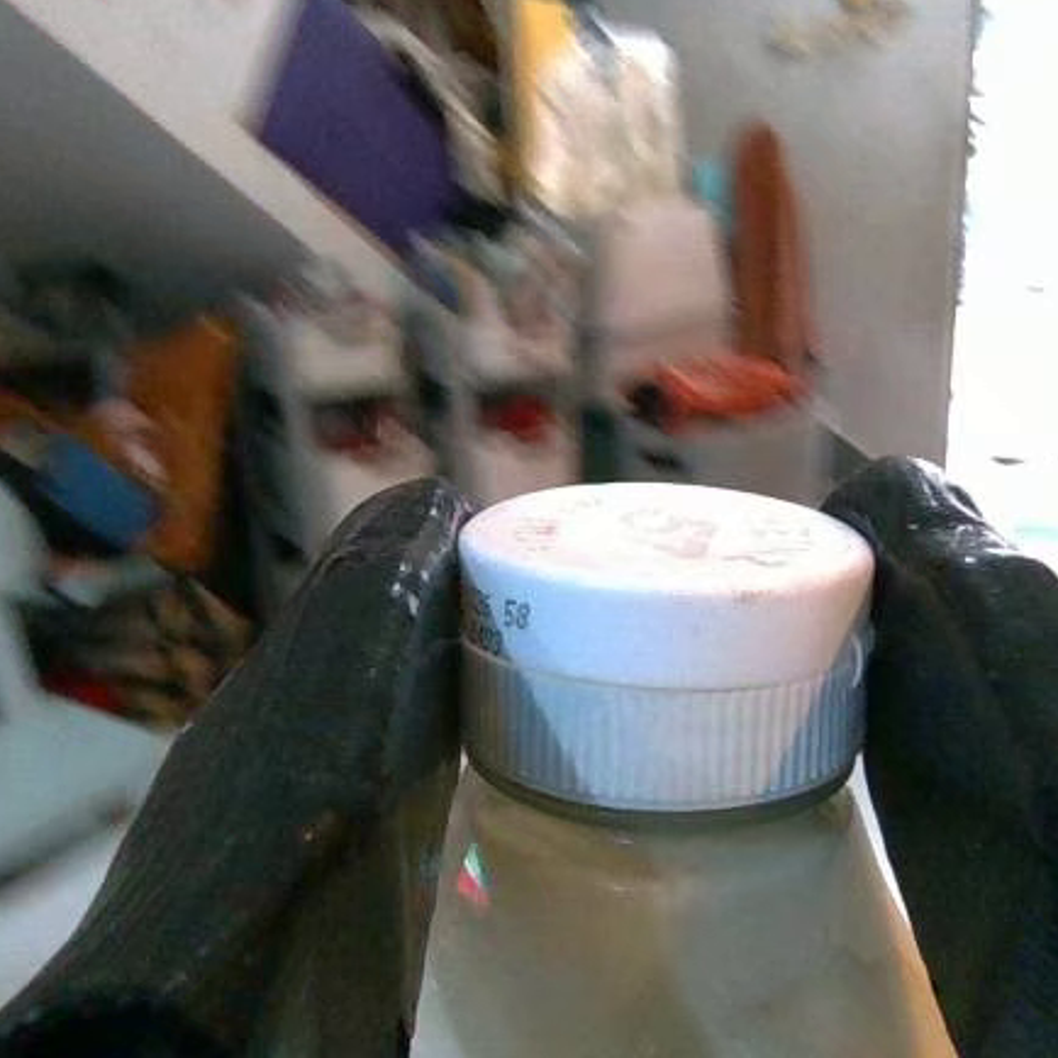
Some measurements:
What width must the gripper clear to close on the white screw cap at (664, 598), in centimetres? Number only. 3.3
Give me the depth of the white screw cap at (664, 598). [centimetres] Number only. 7.3
